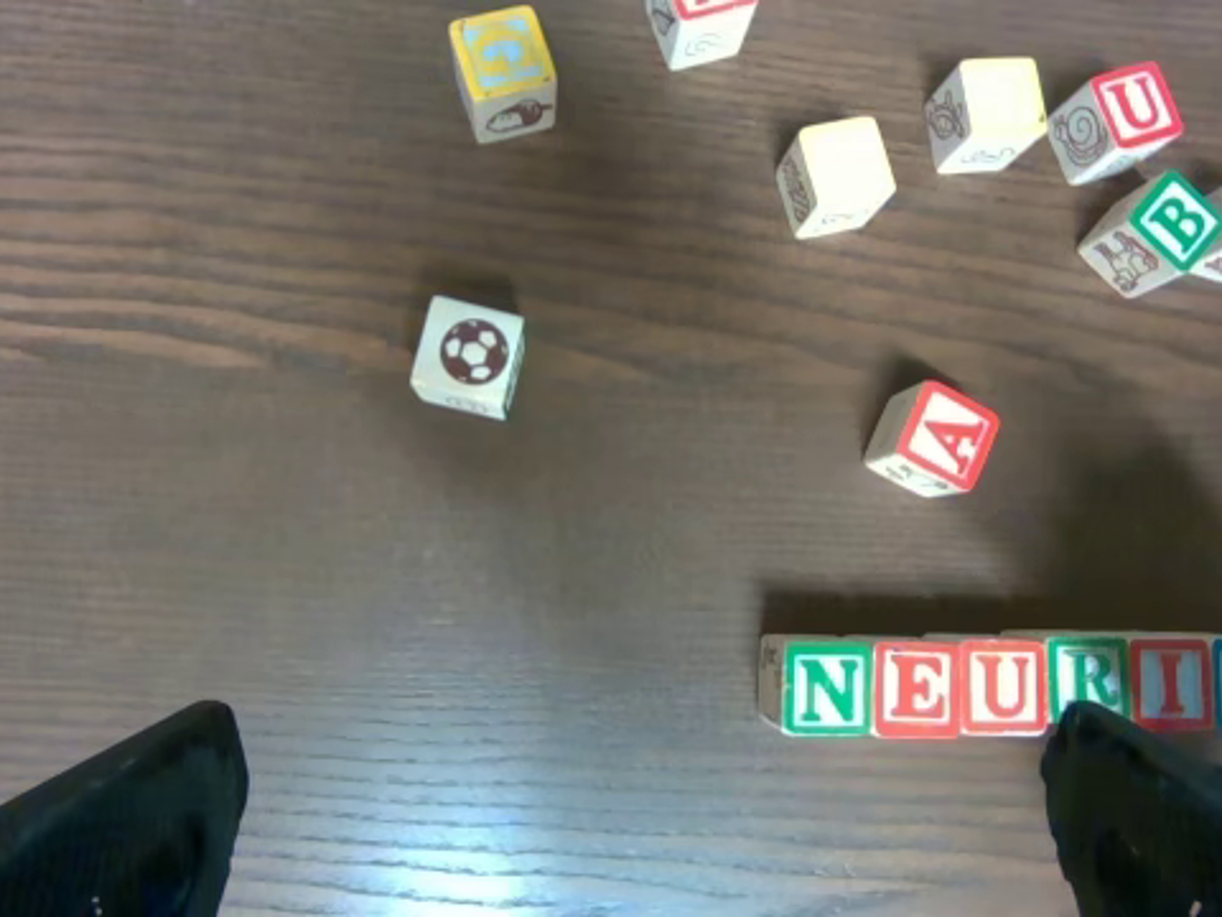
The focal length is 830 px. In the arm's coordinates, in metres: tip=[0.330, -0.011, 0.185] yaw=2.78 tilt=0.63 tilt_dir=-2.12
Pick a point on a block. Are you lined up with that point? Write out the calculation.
Block: at (497, 42)
Where the gripper would land if it went straight down: (558, 648)
Error right in the image ≈ -0.026 m
Error up in the image ≈ 0.203 m
Image right, in the arm's axes = (cos(yaw), sin(yaw)) = (cos(2.78), sin(2.78)) = (-0.935, 0.354)
Image up, in the arm's axes = (-sin(yaw), cos(yaw)) = (-0.354, -0.935)
Move = error right × image right + error up × image up = -0.026 × (-0.935, 0.354) + 0.203 × (-0.354, -0.935) = (-0.048, -0.199) m
New position = tip + move = (0.330, -0.011) + (-0.048, -0.199) = (0.282, -0.210) m
Length of the move = √((-0.048)² + (-0.199)²) = 0.205 m
Lined up (within 0.02 m)? 0.205 ≥ 0.02, so no
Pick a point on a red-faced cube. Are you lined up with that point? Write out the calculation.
Red-faced cube: at (917, 666)
Where the gripper would land if it went straight down: (558, 648)
Error right in the image ≈ 0.115 m
Error up in the image ≈ -0.004 m
Image right, in the arm's axes = (cos(yaw), sin(yaw)) = (cos(2.78), sin(2.78)) = (-0.935, 0.354)
Image up, in the arm's axes = (-sin(yaw), cos(yaw)) = (-0.354, -0.935)
Move = error right × image right + error up × image up = 0.115 × (-0.935, 0.354) + (-0.004) × (-0.354, -0.935) = (-0.106, 0.044) m
New position = tip + move = (0.330, -0.011) + (-0.106, 0.044) = (0.224, 0.033) m
Length of the move = √((-0.106)² + 0.044²) = 0.115 m
Lined up (within 0.02 m)? 0.115 ≥ 0.02, so no
